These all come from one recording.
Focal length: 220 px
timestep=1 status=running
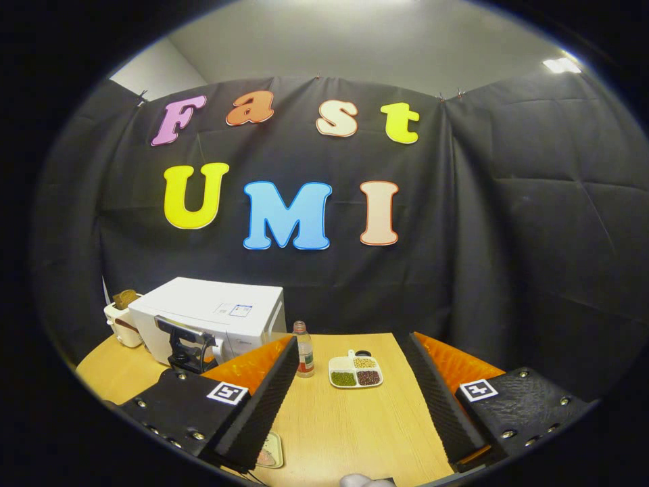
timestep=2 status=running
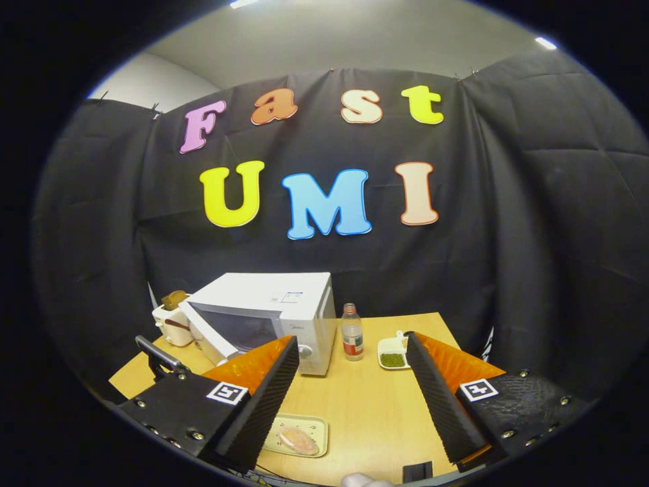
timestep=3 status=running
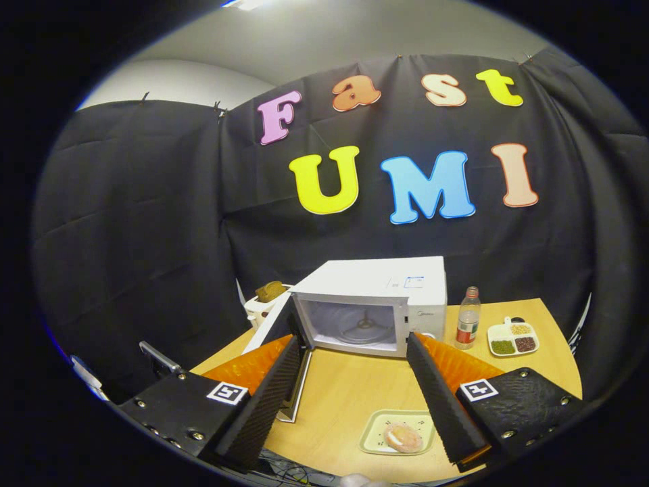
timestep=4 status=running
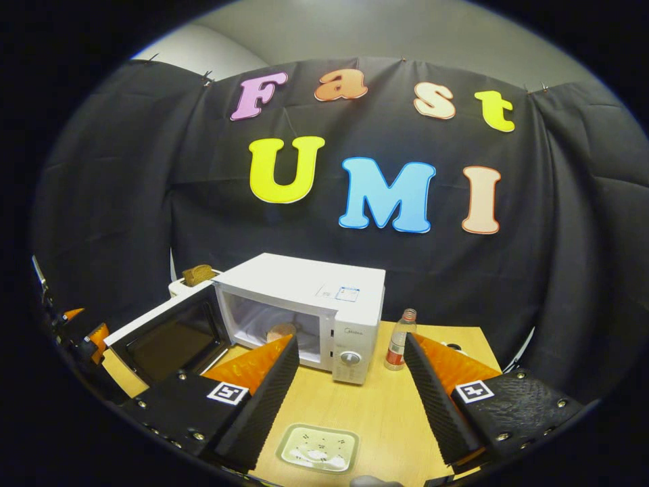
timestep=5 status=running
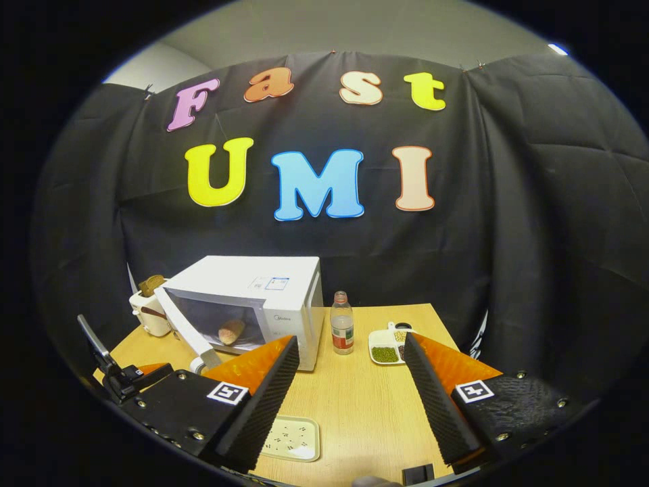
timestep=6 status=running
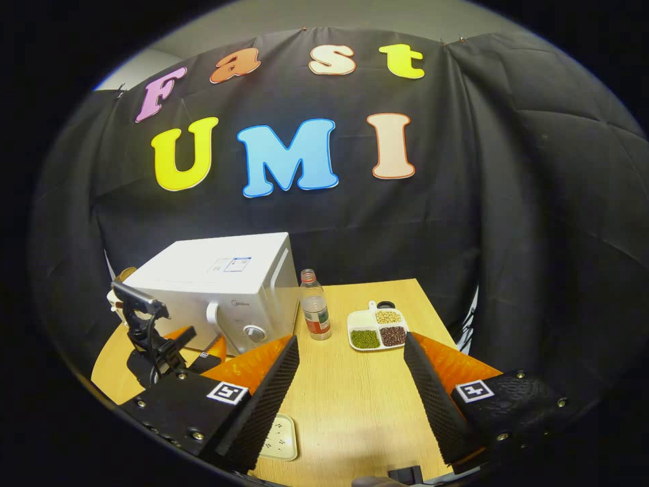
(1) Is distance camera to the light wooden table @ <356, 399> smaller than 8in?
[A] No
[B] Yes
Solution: [A] No
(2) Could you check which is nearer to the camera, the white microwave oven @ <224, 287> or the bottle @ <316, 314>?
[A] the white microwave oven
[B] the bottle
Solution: [A] the white microwave oven
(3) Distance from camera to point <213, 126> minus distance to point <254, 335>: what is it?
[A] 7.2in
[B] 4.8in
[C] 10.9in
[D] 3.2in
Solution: [C] 10.9in
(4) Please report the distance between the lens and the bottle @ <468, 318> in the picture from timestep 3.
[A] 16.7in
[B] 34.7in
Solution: [A] 16.7in
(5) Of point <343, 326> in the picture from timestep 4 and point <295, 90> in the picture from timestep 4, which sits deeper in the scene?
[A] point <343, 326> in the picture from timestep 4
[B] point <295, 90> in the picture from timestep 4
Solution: [B] point <295, 90> in the picture from timestep 4
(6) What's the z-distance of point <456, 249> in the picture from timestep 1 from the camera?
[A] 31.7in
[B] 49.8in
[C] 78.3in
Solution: [A] 31.7in
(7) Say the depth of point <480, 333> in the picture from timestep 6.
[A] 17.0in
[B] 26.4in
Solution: [B] 26.4in
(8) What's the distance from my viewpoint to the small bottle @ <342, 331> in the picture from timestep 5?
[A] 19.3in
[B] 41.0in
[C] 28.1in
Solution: [A] 19.3in
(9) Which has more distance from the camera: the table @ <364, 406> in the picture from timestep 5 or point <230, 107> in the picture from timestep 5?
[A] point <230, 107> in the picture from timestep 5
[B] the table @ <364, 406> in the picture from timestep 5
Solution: [A] point <230, 107> in the picture from timestep 5
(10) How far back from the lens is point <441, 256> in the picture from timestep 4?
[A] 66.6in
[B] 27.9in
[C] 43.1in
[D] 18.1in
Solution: [B] 27.9in
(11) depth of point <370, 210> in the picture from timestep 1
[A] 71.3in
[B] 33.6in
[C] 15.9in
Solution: [B] 33.6in
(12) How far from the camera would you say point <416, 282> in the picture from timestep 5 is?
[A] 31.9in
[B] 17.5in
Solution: [A] 31.9in
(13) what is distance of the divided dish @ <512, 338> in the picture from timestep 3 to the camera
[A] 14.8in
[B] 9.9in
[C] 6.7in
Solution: [A] 14.8in
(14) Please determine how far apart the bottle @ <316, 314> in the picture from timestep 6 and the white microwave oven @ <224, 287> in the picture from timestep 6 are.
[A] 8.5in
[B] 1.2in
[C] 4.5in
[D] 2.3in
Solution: [A] 8.5in
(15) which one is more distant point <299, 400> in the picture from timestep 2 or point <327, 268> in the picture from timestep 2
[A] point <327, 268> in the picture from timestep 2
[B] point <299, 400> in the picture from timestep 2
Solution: [A] point <327, 268> in the picture from timestep 2
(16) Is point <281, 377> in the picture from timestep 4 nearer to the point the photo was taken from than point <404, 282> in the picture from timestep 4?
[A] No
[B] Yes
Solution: [B] Yes
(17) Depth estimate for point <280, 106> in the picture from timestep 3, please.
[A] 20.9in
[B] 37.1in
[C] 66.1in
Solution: [B] 37.1in
